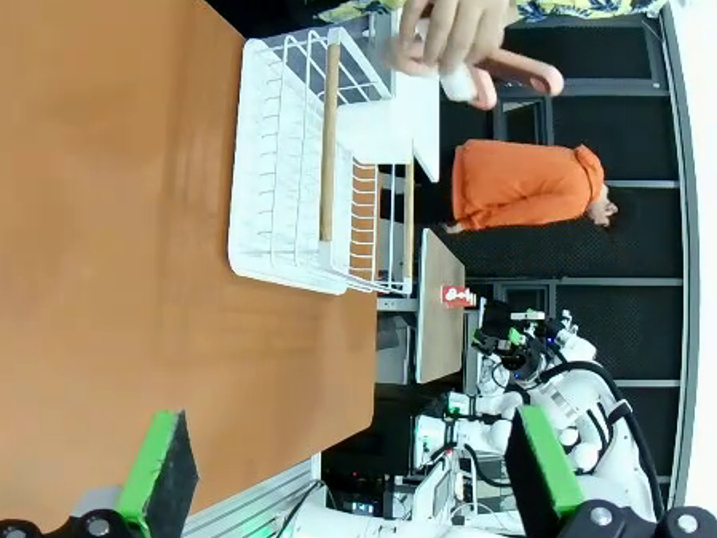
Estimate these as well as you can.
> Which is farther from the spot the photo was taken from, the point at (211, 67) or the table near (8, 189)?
The point at (211, 67)
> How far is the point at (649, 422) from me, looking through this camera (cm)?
458.7 centimetres
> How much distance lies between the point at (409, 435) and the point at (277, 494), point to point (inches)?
45.8 inches
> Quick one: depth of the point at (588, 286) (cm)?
490.9 centimetres
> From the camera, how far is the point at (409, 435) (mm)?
2116 millimetres
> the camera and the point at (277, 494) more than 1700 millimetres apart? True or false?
False
